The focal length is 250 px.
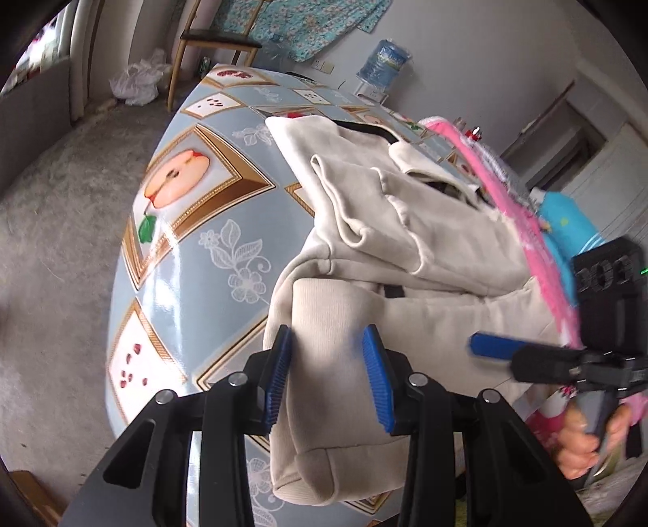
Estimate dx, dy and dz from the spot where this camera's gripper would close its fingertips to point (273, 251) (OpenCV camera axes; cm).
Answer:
(-3.1, -4.8, 1.9)

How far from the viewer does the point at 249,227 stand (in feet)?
0.497

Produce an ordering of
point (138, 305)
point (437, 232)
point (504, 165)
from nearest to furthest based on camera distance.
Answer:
1. point (138, 305)
2. point (437, 232)
3. point (504, 165)

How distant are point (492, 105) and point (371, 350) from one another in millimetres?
2720

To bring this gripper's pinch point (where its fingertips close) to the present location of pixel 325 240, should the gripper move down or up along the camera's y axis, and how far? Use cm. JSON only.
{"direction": "up", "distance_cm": 5.6}

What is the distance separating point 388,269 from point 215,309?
11.8 cm

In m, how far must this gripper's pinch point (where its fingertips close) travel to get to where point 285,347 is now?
0.031

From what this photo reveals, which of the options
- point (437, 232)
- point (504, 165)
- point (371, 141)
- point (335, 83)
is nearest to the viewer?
point (437, 232)

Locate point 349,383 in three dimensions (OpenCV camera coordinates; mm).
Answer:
(12, 55, 114)

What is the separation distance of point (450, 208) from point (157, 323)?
0.321 metres

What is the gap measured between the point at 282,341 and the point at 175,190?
0.449 feet

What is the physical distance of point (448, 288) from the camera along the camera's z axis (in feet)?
0.663

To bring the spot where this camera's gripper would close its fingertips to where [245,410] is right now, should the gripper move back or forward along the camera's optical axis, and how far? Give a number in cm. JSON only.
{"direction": "back", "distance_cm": 6.3}

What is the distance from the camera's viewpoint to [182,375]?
99 millimetres

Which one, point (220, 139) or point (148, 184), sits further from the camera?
point (220, 139)

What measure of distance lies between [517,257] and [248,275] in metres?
0.421

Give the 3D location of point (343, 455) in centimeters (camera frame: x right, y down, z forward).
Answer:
(0.9, 8.7, 9.5)

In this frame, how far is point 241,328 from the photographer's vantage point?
0.119m

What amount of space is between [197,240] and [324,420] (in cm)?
12.1

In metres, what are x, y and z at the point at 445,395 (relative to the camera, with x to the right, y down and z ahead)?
(0.040, 0.040, 0.068)

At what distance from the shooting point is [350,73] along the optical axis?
56.34 inches

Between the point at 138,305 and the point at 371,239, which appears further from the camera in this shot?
the point at 371,239

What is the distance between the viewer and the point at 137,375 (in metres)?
0.099

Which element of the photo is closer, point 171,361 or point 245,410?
point 245,410

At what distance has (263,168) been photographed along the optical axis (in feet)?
0.613

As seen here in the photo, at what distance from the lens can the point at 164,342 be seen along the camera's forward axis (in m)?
0.105

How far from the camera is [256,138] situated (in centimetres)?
20.6
